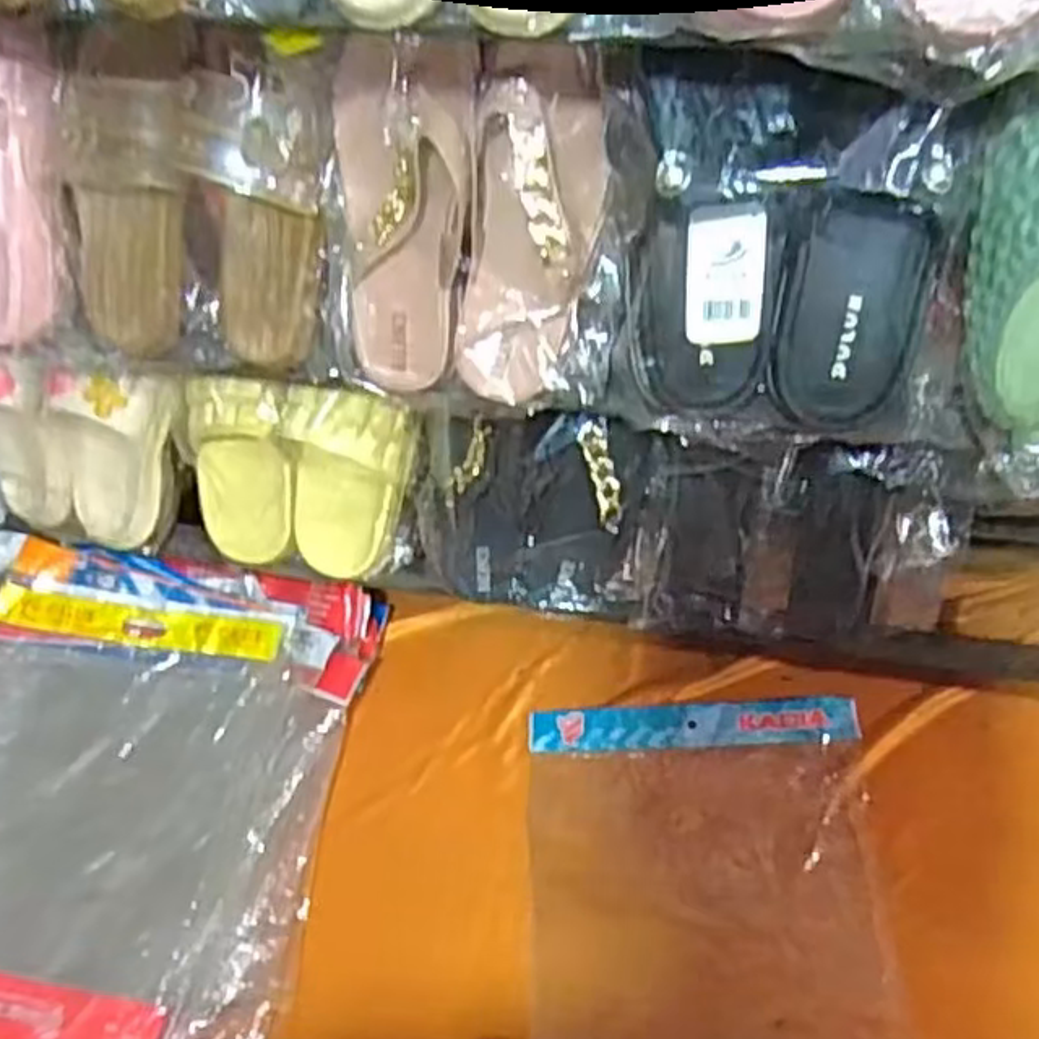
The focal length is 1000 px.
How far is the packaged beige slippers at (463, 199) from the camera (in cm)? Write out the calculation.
Edges: (506, 39), (506, 406)
Actual span ≈ 22.9 cm
Span in pixels = 406 - 39 = 367 px
Distance from the camera = focal length * actual span / span in pixels = 1000 * 22.9 / 367 = 62.4 cm
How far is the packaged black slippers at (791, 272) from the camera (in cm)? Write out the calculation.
Edges: (766, 54), (766, 439)
Actual span ≈ 22.5 cm
Span in pixels = 439 - 54 = 385 px
Distance from the camera = focal length * actual span / span in pixels = 1000 * 22.5 / 385 = 58.4 cm
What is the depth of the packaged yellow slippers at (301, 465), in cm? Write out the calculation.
Edges: (181, 430), (419, 430)
Actual span ≈ 20.3 cm
Span in pixels = 419 - 181 = 238 px
Distance from the camera = focal length * actual span / span in pixels = 1000 * 20.3 / 238 = 85.3 cm
